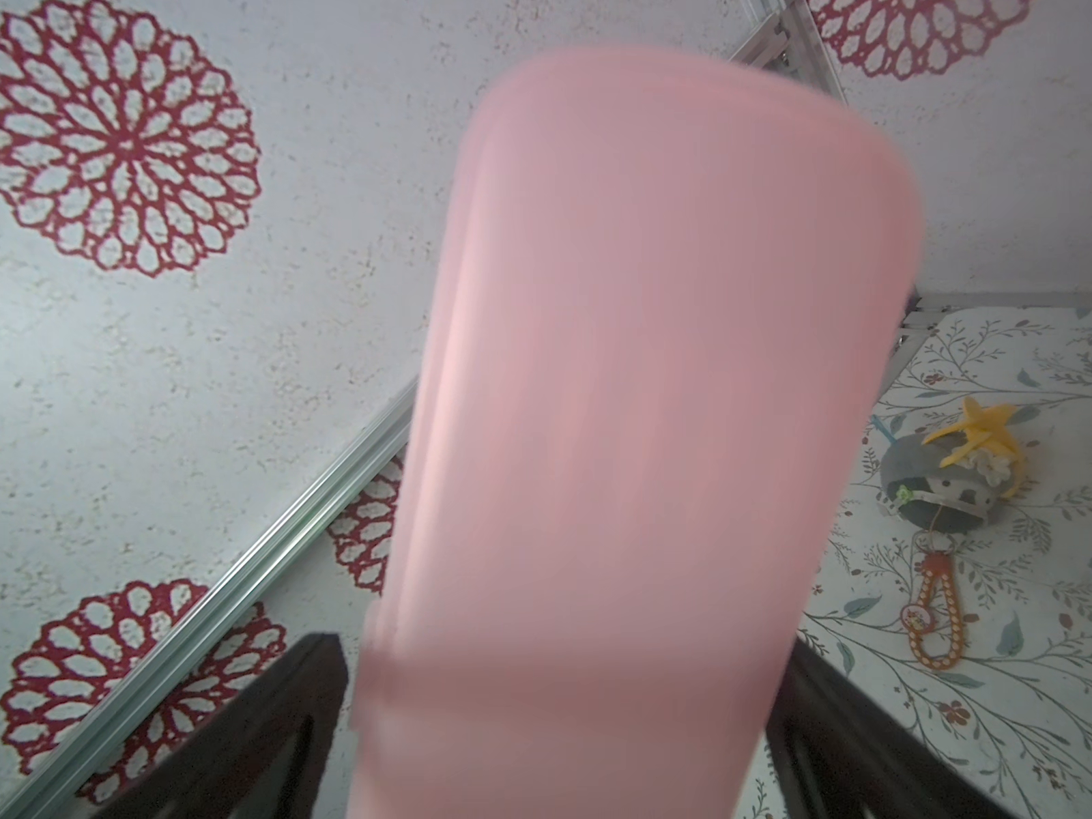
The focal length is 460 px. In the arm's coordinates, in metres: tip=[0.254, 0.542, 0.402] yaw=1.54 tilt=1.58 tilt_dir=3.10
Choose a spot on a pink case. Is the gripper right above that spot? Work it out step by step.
Pink case: pixel (680, 254)
Spot straight below the gripper: (552, 662)
Offset right in the image ≈ 0.063 m
Offset up in the image ≈ 0.004 m
Image right, in the arm's axes = (cos(yaw), sin(yaw)) = (cos(1.54), sin(1.54)) = (0.031, 1.000)
Image up, in the arm's axes = (-sin(yaw), cos(yaw)) = (-1.000, 0.031)
Move = offset right × image right + offset up × image up = 0.063 × (0.031, 1.000) + 0.004 × (-1.000, 0.031) = (-0.002, 0.063) m
Target = tip + move = (0.254, 0.542) + (-0.002, 0.063) = (0.252, 0.605) m
Distance to move = √((-0.002)² + 0.063²) = 0.063 m
Lined up (within 0.02 m)? 0.063 ≥ 0.02, so no
